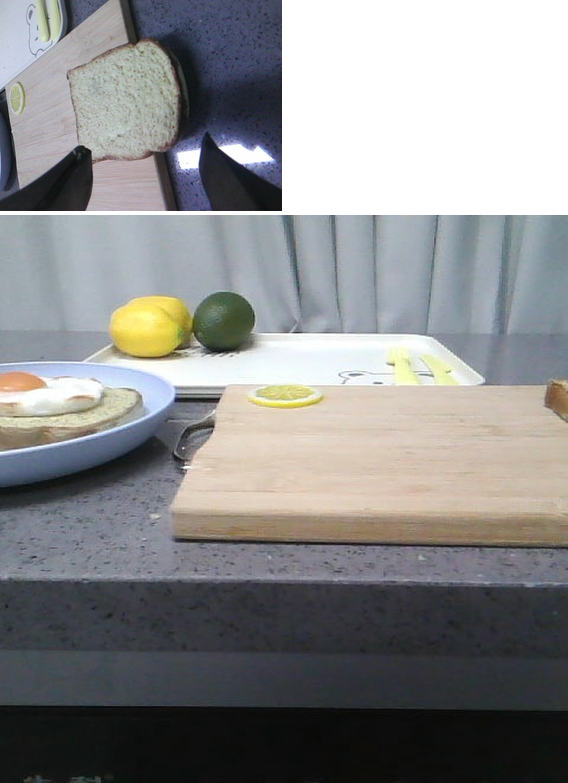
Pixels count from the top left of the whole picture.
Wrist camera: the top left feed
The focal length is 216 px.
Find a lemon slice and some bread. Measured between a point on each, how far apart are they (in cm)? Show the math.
Lemon slice: at (17, 99), depth ≈ 39.1 cm
Bread: at (125, 101), depth ≈ 20.8 cm
Offset across the image ≈ 20.5 cm
Depth offset = 39.1 - 20.8 = 18.3 cm
Distance = √(offset across the image² + depth offset²) = √(20.5² + 18.3²) = 27.5 cm
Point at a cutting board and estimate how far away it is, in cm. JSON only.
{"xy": [49, 132], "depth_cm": 33.3}
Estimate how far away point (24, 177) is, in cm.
39.1
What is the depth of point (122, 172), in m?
0.239
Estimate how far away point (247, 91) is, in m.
0.173
